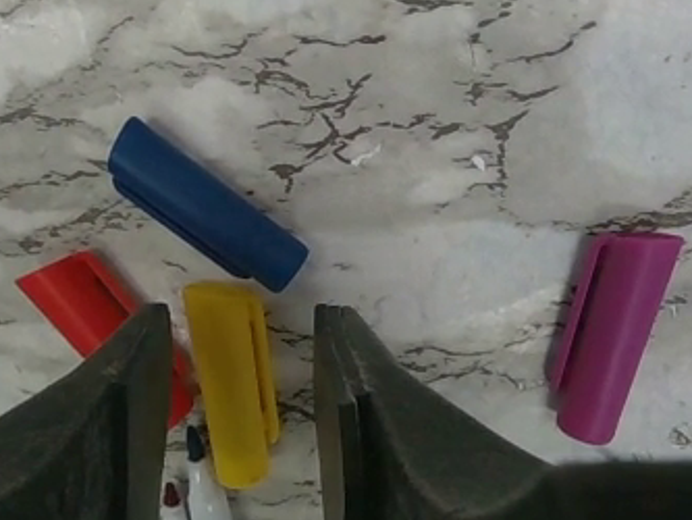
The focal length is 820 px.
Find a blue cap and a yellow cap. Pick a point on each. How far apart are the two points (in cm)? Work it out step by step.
Blue cap: at (154, 173), depth ≈ 15.0 cm
Yellow cap: at (227, 325), depth ≈ 15.8 cm
Gap across the image ≈ 3.1 cm
Depth gap = 15.8 - 15.0 = 0.8 cm
Straight-line distance = √(gap across the image² + depth gap²) = √(3.1² + 0.8²) = 3.2 cm
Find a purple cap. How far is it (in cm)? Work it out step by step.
Pixel: (630, 267)
Edges: (568, 434), (640, 234)
Apparent size = √((640 - 568)² + (434 - 234)²) = 213 px
Actual size ≈ 4.1 cm
Distance from the camera = focal length · actual size / apparent size = 820 · 4.1 / 213 = 15.8 cm
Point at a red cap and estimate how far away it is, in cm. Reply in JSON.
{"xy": [75, 290], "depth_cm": 15.8}
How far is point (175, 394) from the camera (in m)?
0.164
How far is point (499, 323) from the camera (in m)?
0.161
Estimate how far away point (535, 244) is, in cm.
15.7
